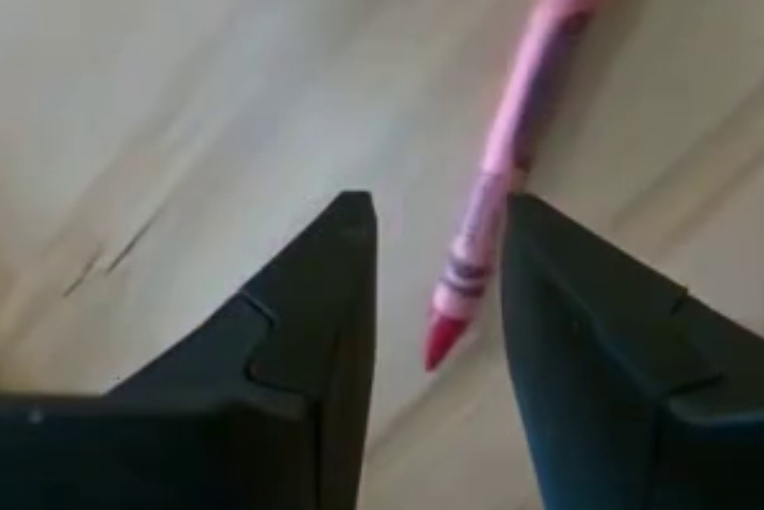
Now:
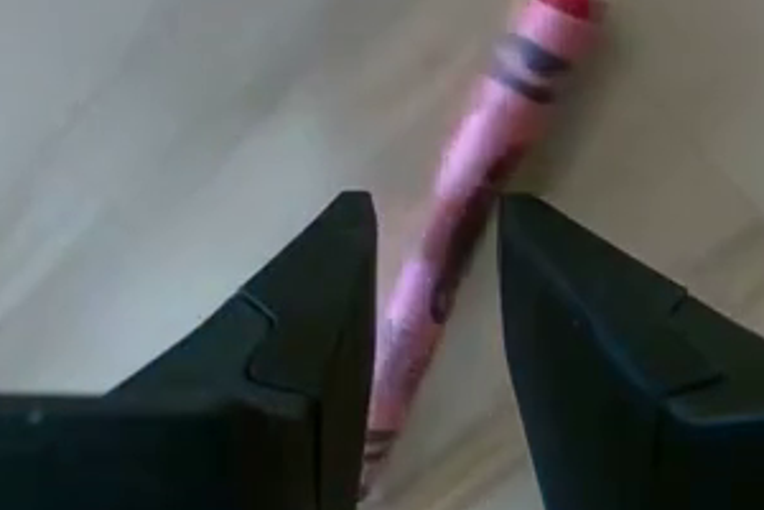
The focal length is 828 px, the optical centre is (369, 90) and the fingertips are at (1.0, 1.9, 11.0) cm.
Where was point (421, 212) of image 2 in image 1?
[510, 70]
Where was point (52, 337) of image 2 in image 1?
[203, 216]
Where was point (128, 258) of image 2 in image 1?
[266, 142]
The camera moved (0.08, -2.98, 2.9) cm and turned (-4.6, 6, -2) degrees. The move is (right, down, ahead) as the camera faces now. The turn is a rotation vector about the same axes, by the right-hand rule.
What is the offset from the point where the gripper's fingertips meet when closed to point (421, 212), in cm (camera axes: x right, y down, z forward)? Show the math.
Match in image 1: (510, 70)
Lens distortion: small
With the camera's turn undone = (510, 70) rotated by (4.6, -6, 2) degrees = (424, 7)
Disparity in y = 7 − 212 = -205 px
Pixels from centre = 7 − 90 = -83 px
Depth = (focal length × move down − pixels from centre × move ahead) / disparity = (828 × (-2.98) − (-83) × 2.9) / (-205) = (-2467.44 − (-240.7)) / (-205) = -2226.74 / (-205) = 10.9 cm
Right of the camera = (x − centre x) × depth / focal length = (421 − 369) × 10.9 / 828 = 0.7 cm
Down from the camera = (y − centre y) × depth / focal length = (212 − 90) × 10.9 / 828 = 1.6 cm
From the fingertips = (right, down, depth) − fingertips = (0.7, 1.6, 10.9) − (1.0, 1.9, 11.0) = (-0.3, -0.3, -0.1) cm
If I closed now, would that point be between the fingertips? yes
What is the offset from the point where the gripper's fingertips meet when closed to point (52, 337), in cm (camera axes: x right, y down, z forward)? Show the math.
Match in image 1: (203, 216)
Lens distortion: small
With the camera's turn undone = (203, 216) rotated by (4.6, -6, 2) degrees = (109, 144)
Disparity in y = 144 − 337 = -193 px
Pixels from centre = 144 − 90 = 54 px
Depth = (focal length × move down − pixels from centre × move ahead) / disparity = (828 × (-2.98) − 54 × 2.9) / (-193) = (-2467.44 − 156.6) / (-193) = -2624.04 / (-193) = 13.6 cm
Right of the camera = (x − centre x) × depth / focal length = (52 − 369) × 13.6 / 828 = -5.2 cm
Down from the camera = (y − centre y) × depth / focal length = (337 − 90) × 13.6 / 828 = 4.1 cm
From the fingertips = (right, down, depth) − fingertips = (-5.2, 4.1, 13.6) − (1.0, 1.9, 11.0) = (-6.2, 2.2, 2.6) cm
If I closed now, would that point be between the fingertips? no
